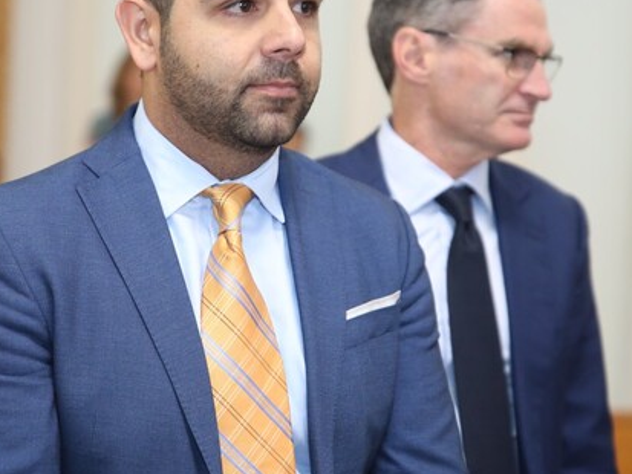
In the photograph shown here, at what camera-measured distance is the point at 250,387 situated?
163 cm

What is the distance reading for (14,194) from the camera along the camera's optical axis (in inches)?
62.7

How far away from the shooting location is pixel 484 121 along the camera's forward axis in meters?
2.41

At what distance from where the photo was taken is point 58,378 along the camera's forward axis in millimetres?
1554

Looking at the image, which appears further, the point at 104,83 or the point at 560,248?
the point at 104,83

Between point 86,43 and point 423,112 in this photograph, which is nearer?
point 423,112

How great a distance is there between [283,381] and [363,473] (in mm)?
171

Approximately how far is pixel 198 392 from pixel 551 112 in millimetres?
3224

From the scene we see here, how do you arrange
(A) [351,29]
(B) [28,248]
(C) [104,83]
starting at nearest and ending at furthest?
(B) [28,248] → (A) [351,29] → (C) [104,83]

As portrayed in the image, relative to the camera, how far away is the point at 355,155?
2457 mm

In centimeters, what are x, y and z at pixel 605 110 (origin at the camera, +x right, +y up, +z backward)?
(95, 42, -468)

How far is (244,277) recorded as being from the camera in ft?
5.46

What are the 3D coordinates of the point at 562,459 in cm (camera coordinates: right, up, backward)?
(42, -38, -243)

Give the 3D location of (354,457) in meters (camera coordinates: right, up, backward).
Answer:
(0.05, -0.26, -1.69)

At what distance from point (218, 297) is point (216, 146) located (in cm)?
19

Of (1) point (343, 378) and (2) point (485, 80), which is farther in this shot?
(2) point (485, 80)

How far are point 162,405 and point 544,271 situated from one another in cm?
99

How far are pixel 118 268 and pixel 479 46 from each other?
1.05m

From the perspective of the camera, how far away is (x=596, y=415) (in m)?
2.45

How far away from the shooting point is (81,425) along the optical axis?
1.55 meters

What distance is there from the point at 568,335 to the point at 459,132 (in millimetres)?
388

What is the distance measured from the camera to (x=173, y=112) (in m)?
1.69

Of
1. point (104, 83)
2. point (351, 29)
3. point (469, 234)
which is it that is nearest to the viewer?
point (469, 234)
